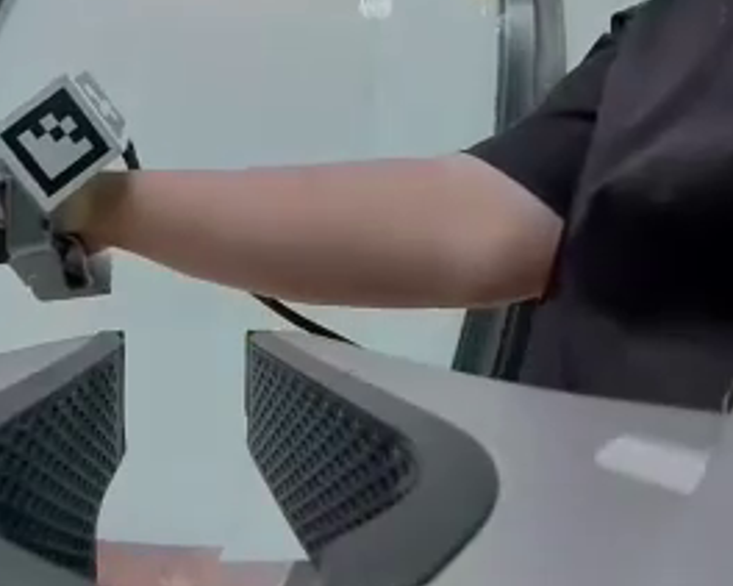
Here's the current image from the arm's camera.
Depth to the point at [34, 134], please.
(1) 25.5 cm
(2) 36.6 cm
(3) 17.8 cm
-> (3)
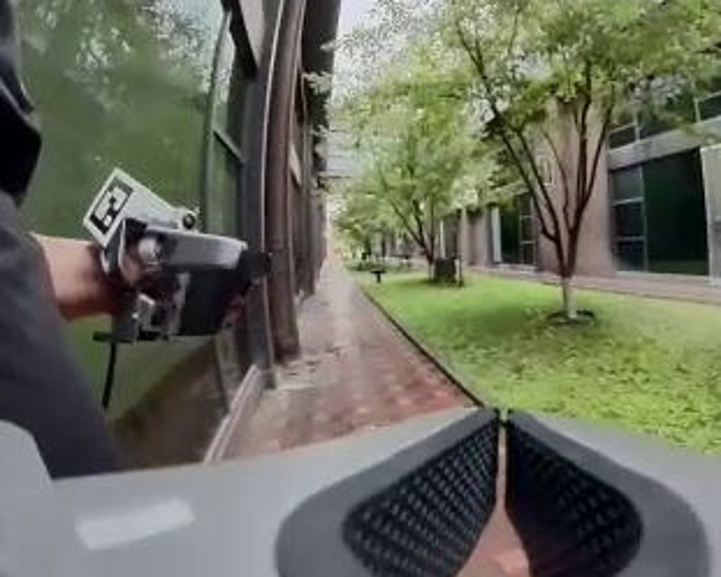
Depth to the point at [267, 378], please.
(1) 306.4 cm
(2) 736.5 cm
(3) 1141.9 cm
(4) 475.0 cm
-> (1)
